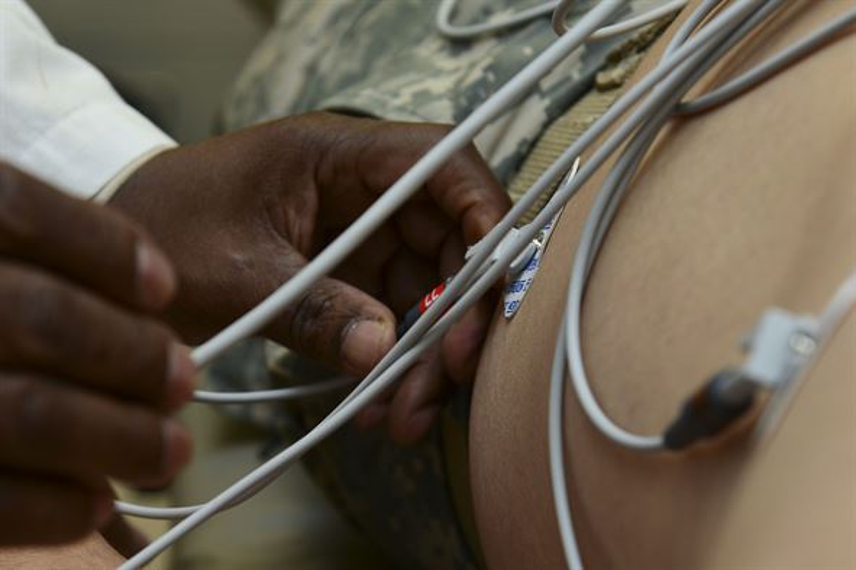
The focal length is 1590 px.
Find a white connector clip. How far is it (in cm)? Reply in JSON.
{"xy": [779, 347], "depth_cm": 41.3}
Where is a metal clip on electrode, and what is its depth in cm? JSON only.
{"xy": [743, 382], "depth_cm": 41.2}
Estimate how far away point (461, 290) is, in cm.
54.7
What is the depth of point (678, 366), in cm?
45.4
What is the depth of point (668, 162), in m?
0.490
